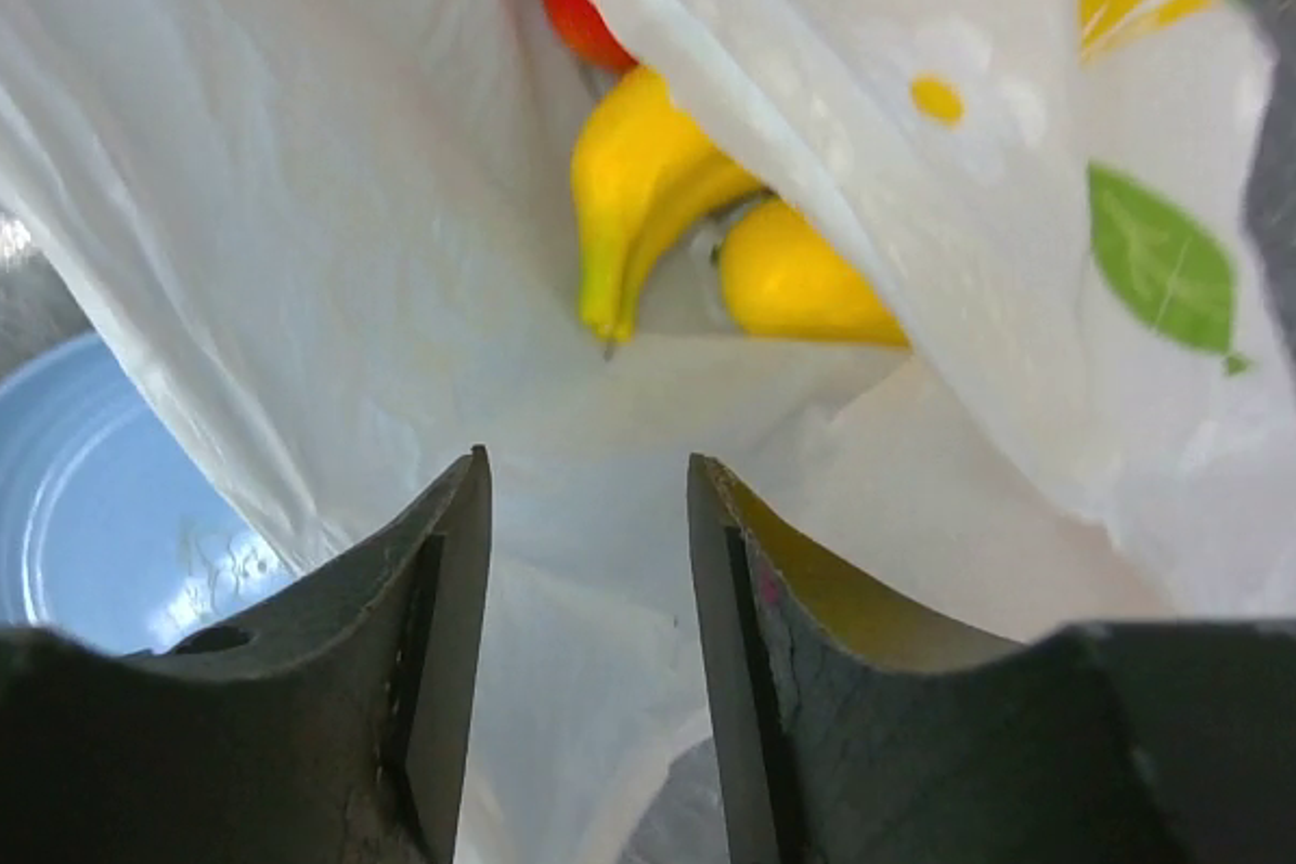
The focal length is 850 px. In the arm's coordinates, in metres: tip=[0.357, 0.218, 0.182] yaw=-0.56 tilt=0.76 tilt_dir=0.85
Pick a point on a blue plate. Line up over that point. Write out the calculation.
Blue plate: at (63, 516)
Spot straight below the gripper: (528, 366)
Gap right in the image ~ -0.166 m
Gap up in the image ~ -0.050 m
Image right, in the arm's axes = (cos(yaw), sin(yaw)) = (cos(-0.56), sin(-0.56)) = (0.847, -0.531)
Image up, in the arm's axes = (-sin(yaw), cos(yaw)) = (0.531, 0.847)
Move = gap right * image right + gap up * image up = -0.166 * (0.847, -0.531) + (-0.050) * (0.531, 0.847) = (-0.167, 0.046) m
Goal = tip + move = (0.357, 0.218) + (-0.167, 0.046) = (0.190, 0.264) m
Distance to move = sqrt((-0.167)**2 + 0.046**2) = 0.173 m
Lined up before moving (within 0.02 m)? 0.173 >= 0.02, so no
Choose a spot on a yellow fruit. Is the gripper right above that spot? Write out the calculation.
Yellow fruit: at (785, 284)
Spot straight below the gripper: (528, 366)
Gap right in the image ~ 0.077 m
Gap up in the image ~ 0.030 m
Image right, in the arm's axes = (cos(yaw), sin(yaw)) = (cos(-0.56), sin(-0.56)) = (0.847, -0.531)
Image up, in the arm's axes = (-sin(yaw), cos(yaw)) = (0.531, 0.847)
Move = gap right * image right + gap up * image up = 0.077 * (0.847, -0.531) + 0.030 * (0.531, 0.847) = (0.081, -0.015) m
Goal = tip + move = (0.357, 0.218) + (0.081, -0.015) = (0.438, 0.203) m
Distance to move = sqrt(0.081**2 + (-0.015)**2) = 0.082 m
Lined up (within 0.02 m)? 0.082 >= 0.02, so no
